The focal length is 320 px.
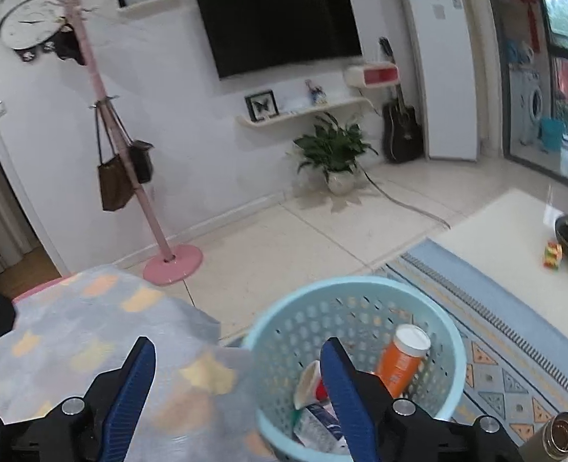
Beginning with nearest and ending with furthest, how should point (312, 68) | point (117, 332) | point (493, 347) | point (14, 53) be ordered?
point (117, 332) < point (493, 347) < point (14, 53) < point (312, 68)

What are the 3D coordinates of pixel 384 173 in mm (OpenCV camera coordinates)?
(747, -436, 2247)

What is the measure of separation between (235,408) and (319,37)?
2.080 m

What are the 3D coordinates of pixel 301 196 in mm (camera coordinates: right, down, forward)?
(117, -230, 2123)

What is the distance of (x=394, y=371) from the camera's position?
34.5cm

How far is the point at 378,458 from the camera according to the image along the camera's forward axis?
0.058m

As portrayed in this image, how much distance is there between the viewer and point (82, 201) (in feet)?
4.966

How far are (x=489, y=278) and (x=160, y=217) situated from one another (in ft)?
5.536

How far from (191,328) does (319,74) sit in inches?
79.25

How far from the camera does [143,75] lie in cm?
143.4

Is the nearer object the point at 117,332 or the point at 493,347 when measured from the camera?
the point at 117,332

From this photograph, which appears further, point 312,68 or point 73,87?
point 312,68

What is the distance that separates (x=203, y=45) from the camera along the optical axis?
1.518m

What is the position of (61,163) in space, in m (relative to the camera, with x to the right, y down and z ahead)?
(-1.182, -0.411, 1.380)

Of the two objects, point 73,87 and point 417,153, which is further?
point 417,153

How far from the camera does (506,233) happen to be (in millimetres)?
828

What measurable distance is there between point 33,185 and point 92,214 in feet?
1.351

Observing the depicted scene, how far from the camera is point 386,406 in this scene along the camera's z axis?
0.076m

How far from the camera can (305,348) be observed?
1.482ft

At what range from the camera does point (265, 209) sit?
6.782 ft

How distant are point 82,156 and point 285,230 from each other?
1.222m

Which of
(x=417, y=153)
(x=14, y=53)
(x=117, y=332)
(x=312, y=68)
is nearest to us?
(x=117, y=332)

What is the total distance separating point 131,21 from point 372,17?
165.3cm
